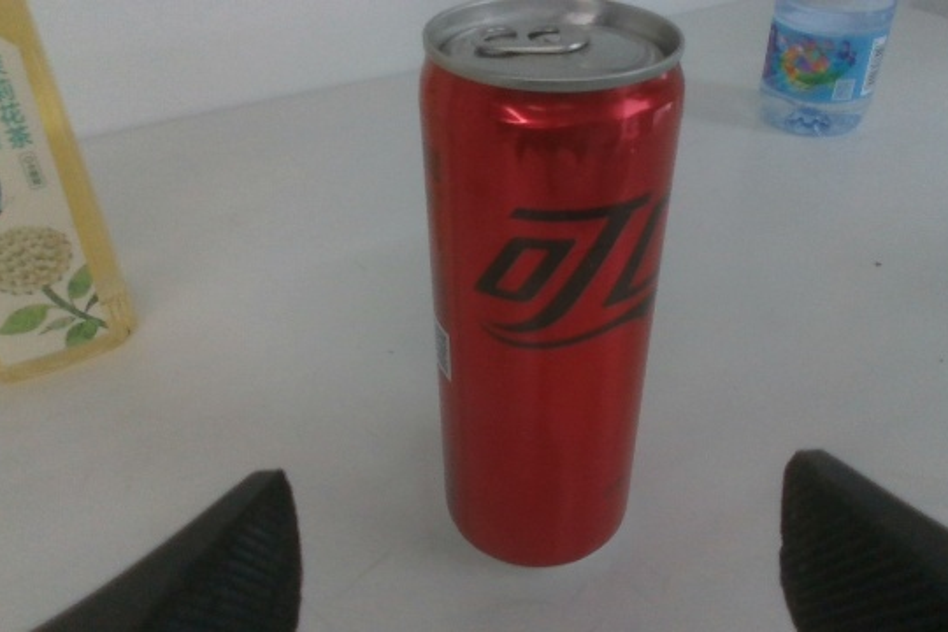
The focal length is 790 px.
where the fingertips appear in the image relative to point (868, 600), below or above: Above.
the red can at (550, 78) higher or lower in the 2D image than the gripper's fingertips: Higher.
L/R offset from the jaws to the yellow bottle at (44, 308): Left by 7.0 inches.
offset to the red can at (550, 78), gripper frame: Right by 0.1 inches, up by 2.4 inches, forward by 2.2 inches.
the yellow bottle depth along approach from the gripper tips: 7.0 inches.
